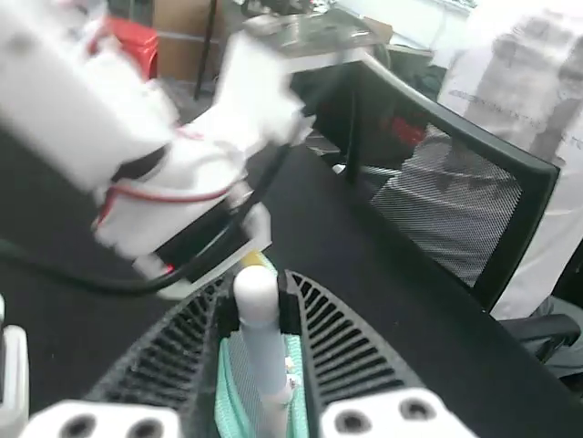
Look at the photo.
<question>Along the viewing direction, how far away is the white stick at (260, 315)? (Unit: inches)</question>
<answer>Around 4.7 inches.</answer>
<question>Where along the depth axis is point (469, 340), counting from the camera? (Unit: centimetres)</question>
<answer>About 45.1 centimetres from the camera.</answer>
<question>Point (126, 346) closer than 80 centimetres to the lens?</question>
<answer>yes</answer>
